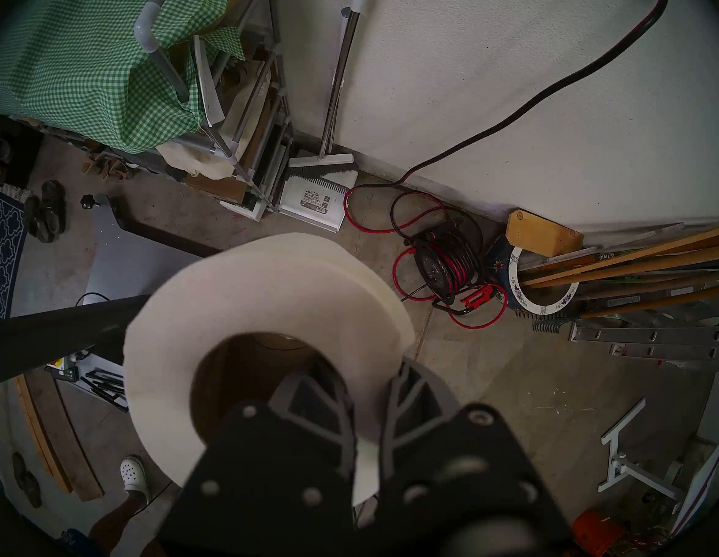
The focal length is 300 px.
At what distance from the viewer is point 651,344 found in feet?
3.439

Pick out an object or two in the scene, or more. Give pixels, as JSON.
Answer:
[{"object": "paper roll", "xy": [267, 313]}]

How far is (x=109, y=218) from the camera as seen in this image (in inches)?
41.33

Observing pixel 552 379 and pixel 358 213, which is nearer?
pixel 358 213

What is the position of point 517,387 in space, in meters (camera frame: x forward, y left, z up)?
(1.457, -0.810, -0.562)

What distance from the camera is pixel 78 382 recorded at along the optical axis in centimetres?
81.3

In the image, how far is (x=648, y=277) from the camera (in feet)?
2.987

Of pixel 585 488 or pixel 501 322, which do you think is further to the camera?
pixel 585 488

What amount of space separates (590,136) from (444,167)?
0.478 m

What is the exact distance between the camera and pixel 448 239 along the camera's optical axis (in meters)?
1.135

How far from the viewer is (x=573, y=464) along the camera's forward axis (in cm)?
155.0

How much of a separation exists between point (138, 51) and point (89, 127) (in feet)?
0.406

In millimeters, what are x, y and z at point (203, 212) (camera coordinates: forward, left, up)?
(1192, 647, 275)

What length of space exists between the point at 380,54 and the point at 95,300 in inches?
51.97

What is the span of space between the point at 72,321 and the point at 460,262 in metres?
1.227

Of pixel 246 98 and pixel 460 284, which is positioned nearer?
pixel 246 98

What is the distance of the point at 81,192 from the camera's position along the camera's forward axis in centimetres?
109.7

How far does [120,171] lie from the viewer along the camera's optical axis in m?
1.093
